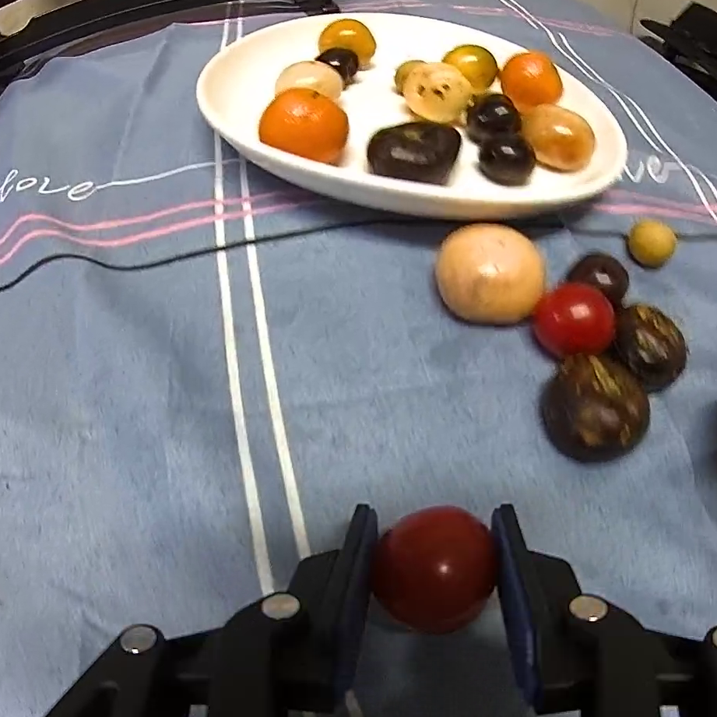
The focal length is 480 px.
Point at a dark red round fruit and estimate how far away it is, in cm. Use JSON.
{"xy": [434, 567], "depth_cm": 10.2}
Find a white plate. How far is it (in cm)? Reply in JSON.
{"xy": [235, 85], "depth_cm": 22.6}
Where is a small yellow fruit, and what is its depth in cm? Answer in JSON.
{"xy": [650, 240], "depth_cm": 22.5}
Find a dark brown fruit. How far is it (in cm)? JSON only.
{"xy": [594, 409], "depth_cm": 16.1}
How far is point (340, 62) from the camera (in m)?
0.245
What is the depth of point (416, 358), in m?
0.182
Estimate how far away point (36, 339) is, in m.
0.147
